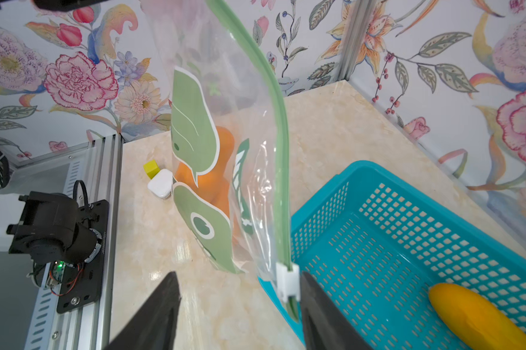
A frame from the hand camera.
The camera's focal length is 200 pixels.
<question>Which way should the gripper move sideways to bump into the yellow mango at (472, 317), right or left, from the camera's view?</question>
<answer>Right</answer>
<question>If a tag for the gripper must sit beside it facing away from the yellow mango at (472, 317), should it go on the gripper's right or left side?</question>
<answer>Left</answer>
